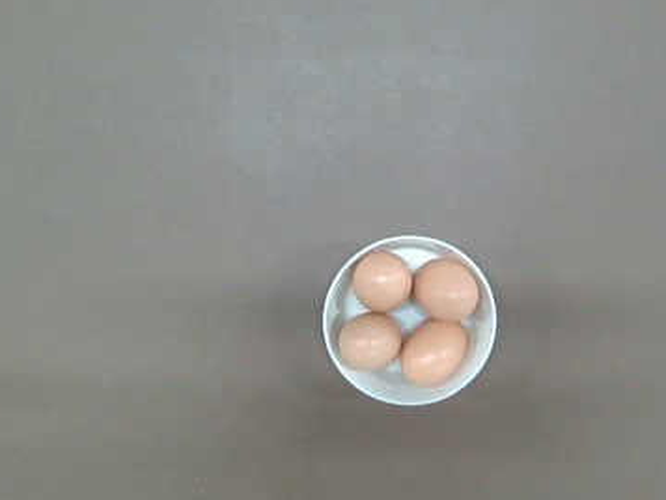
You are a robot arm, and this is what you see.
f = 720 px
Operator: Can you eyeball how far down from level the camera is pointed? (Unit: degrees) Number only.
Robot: 83
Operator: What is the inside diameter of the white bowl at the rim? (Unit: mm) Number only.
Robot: 108
